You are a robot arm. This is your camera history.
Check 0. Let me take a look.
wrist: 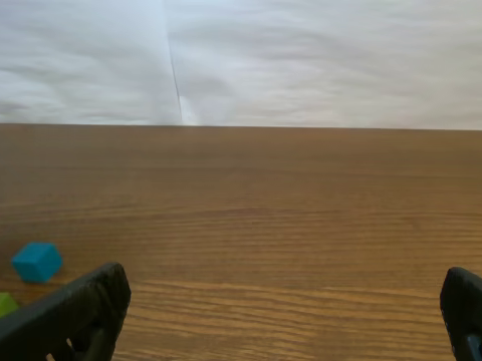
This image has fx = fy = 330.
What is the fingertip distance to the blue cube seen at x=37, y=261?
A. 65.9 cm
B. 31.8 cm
B
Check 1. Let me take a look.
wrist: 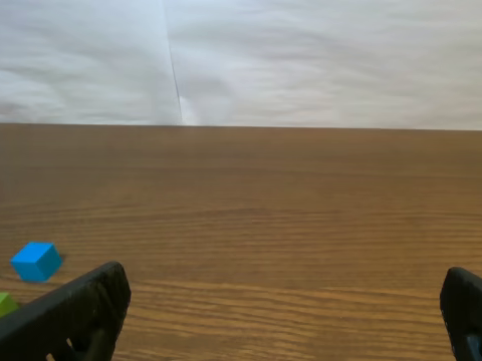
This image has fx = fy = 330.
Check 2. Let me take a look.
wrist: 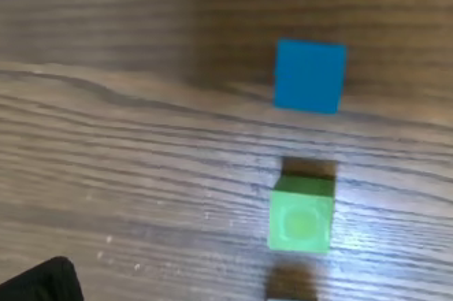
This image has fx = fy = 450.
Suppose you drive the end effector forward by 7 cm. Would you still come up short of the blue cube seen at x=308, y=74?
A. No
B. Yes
B
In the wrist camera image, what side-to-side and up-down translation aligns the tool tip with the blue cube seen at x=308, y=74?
right by 0.5 cm / up by 1.7 cm
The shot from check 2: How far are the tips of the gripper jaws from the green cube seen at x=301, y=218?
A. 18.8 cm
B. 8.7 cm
B
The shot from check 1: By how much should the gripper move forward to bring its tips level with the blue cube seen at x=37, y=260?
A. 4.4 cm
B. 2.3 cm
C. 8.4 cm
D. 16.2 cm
D
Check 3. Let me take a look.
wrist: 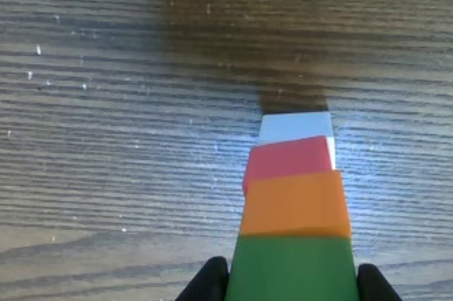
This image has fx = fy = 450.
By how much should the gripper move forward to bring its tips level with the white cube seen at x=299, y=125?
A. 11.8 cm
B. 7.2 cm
B
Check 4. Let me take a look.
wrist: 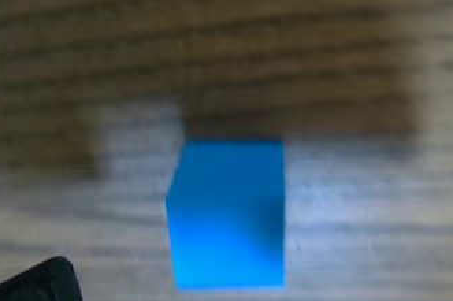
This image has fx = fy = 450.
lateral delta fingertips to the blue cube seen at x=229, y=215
left by 1.4 cm
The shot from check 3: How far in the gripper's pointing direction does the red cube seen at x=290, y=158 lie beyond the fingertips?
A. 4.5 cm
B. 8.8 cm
A
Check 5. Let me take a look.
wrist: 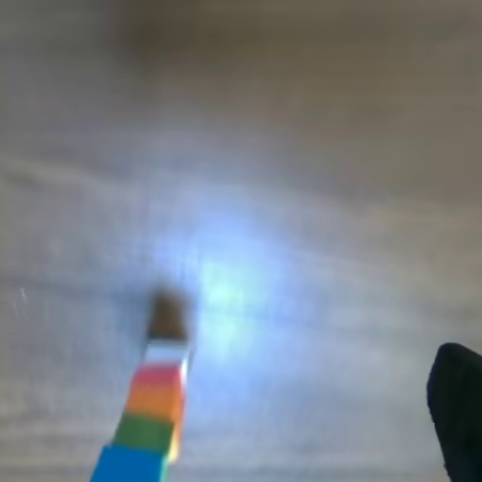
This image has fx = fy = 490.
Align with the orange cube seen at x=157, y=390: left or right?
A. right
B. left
B
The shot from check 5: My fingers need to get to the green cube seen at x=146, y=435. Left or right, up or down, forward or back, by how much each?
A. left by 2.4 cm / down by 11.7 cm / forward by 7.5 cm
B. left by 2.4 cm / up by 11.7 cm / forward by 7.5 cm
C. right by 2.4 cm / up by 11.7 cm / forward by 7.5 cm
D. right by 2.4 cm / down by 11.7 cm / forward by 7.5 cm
A
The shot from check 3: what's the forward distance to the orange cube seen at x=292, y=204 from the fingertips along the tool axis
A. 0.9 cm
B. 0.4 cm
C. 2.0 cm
C
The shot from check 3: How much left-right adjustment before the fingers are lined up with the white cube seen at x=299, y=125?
right by 0.2 cm
